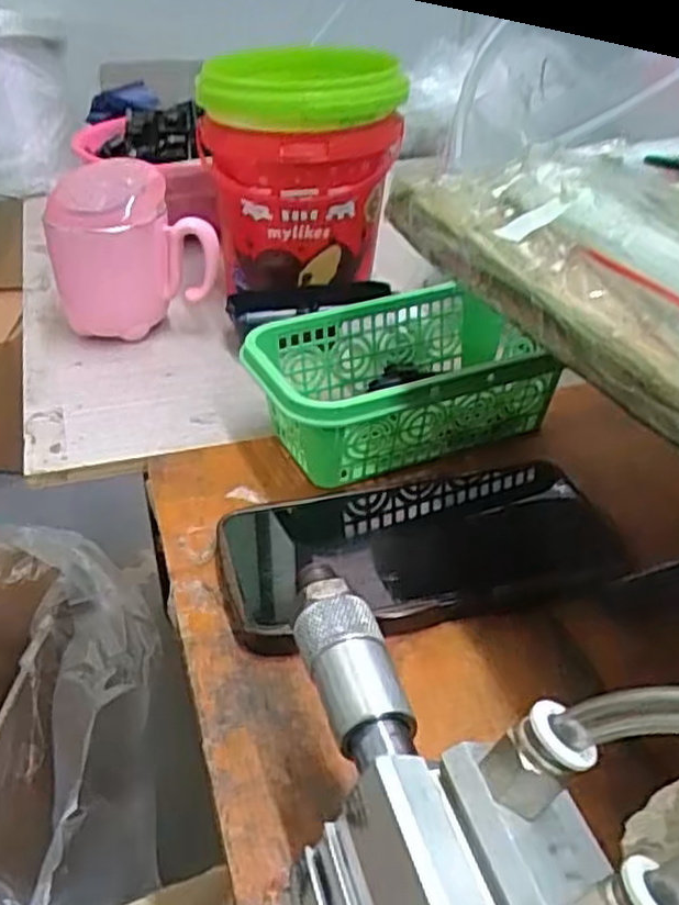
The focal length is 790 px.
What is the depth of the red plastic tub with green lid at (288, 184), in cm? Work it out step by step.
Edge pixels: (305, 45), (304, 287)
Real size: about 16.9 cm
Apparent size = sqrt((305 - 304)^2 + (287 - 45)^2) = 242 px
Depth = focal length * real size / apparent size = 790 * 16.9 / 242 = 55.2 cm
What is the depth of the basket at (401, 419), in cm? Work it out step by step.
Edge pixels: (275, 433), (548, 351)
Real size: about 15.0 cm
Apparent size = sqrt((548 - 275)^2 + (433 - 351)^2) = 285 px
Depth = focal length * real size / apparent size = 790 * 15.0 / 285 = 41.6 cm
